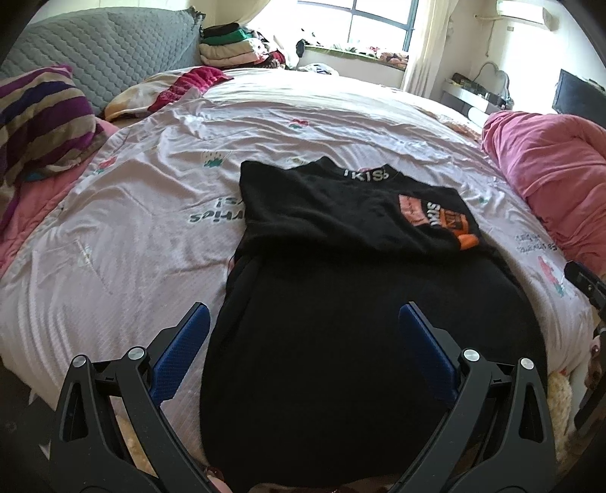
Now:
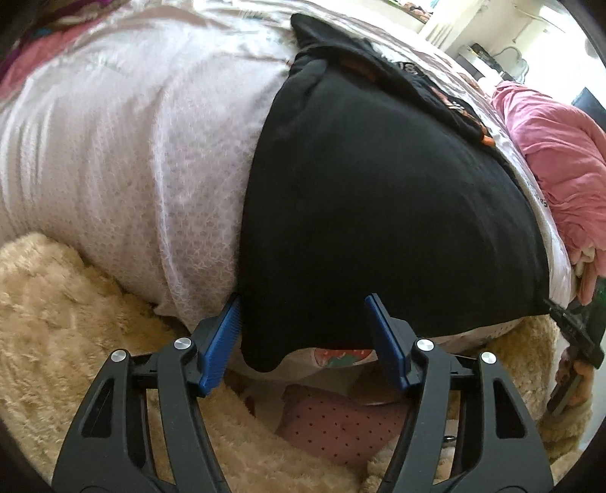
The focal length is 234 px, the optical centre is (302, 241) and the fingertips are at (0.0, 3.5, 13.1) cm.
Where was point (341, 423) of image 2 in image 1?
out of view
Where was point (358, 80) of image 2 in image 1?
[299, 264]
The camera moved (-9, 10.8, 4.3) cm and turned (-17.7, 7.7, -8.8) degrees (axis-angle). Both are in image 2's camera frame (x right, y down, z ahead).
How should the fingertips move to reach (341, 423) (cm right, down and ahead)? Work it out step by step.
Same point in image 1: out of view, so can't triangulate
Depth ≈ 24.9 cm
Right of the camera ≈ 5.3 cm
Down from the camera ≈ 25.3 cm
Offset = (right, down, depth) - fingertips = (5.3, 25.3, 24.9) - (0.0, 3.5, 13.1) = (5.3, 21.8, 11.8) cm
Between the fingers? no
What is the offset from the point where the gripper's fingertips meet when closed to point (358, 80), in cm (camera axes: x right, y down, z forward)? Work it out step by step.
Same point in image 1: (299, 264)
Lens distortion: too large to triangulate
Depth ≈ 17.9 cm
Right of the camera ≈ 5.3 cm
Down from the camera ≈ -15.2 cm
Offset = (right, down, depth) - fingertips = (5.3, -15.2, 17.9) - (0.0, 3.5, 13.1) = (5.3, -18.7, 4.8) cm
Between the fingers? no
